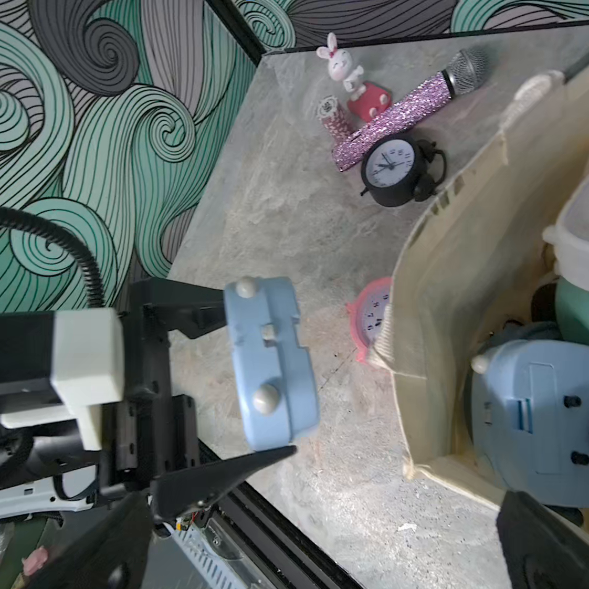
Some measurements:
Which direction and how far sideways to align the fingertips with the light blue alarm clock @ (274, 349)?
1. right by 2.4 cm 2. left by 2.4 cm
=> 2.
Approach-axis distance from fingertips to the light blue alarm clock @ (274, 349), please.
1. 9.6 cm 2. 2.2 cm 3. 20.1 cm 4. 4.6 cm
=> 1.
